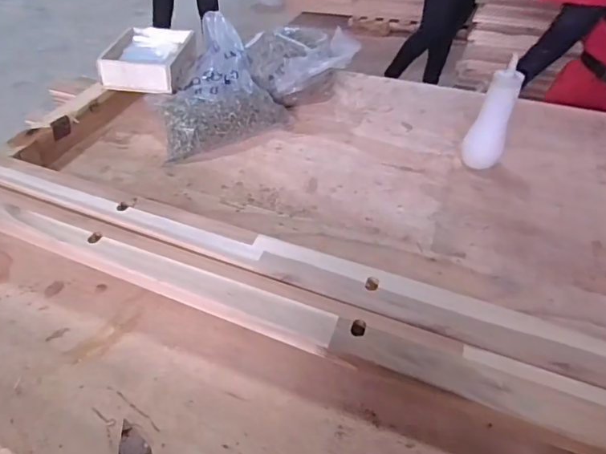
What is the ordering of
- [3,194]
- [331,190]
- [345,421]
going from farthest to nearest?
[331,190]
[3,194]
[345,421]

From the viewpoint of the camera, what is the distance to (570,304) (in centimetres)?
69.8

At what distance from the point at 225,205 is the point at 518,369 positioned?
0.471 metres

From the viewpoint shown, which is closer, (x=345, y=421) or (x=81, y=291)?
(x=345, y=421)

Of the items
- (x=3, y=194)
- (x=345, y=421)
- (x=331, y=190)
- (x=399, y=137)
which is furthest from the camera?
(x=399, y=137)

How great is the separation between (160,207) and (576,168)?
0.730 m

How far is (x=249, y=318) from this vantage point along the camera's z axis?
54.7 cm

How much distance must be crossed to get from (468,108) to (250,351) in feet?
2.471

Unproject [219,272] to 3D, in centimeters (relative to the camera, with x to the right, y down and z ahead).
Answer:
(-10.5, 5.6, 58.9)

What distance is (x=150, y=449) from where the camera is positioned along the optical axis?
48.2 cm

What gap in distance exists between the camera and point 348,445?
0.515m

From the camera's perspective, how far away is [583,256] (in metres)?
0.762

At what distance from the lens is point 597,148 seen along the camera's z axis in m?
1.012

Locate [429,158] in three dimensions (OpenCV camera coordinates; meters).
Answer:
(0.220, -0.124, 0.947)

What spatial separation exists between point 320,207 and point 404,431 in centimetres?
38.4

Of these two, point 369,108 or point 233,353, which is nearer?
point 233,353

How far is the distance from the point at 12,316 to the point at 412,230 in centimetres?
58.8

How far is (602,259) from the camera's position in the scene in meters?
0.760

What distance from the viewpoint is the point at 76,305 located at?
61.7 centimetres

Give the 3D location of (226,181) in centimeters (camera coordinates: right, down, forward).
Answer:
(-13.8, -7.8, 84.7)

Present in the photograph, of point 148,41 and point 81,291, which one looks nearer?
point 81,291

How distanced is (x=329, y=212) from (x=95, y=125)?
504mm

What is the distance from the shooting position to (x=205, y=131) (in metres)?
0.889
